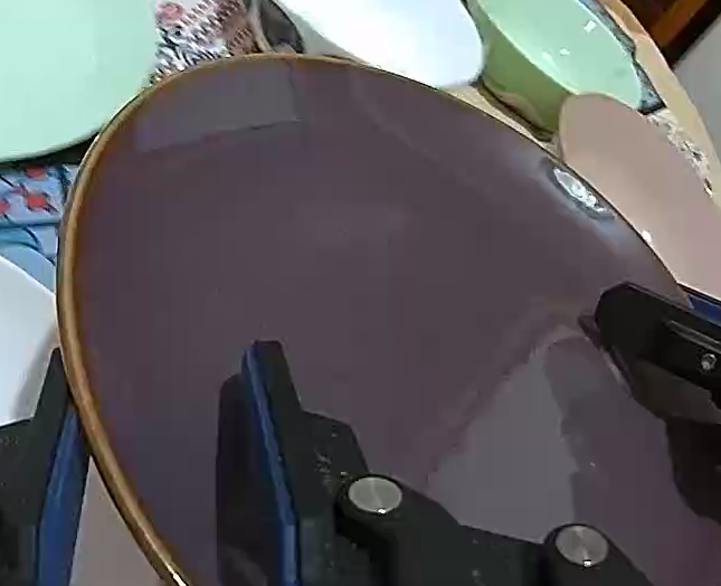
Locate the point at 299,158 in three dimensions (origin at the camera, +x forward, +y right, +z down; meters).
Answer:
(0.169, -0.015, -0.034)

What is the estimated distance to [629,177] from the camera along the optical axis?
15.93 inches

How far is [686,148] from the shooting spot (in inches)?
19.06

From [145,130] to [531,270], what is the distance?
12.2 cm

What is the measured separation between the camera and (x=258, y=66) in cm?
17.1

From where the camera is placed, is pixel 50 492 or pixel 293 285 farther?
pixel 293 285

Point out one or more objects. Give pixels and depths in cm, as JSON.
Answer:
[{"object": "purple plate", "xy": [395, 321], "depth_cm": 16.7}]

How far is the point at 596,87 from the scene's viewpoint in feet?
1.533

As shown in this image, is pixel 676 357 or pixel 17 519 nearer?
pixel 17 519

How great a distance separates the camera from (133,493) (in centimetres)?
9.7

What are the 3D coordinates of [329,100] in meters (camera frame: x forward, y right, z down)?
(0.183, -0.008, -0.052)

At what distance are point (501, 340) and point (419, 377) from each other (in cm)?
3.3

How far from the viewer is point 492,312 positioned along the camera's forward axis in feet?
0.621

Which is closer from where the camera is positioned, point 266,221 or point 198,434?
point 198,434

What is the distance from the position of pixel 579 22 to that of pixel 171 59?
0.328 m

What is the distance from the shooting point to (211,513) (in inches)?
4.24

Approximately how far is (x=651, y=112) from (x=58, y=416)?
508 mm

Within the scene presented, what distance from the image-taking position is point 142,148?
5.41 inches
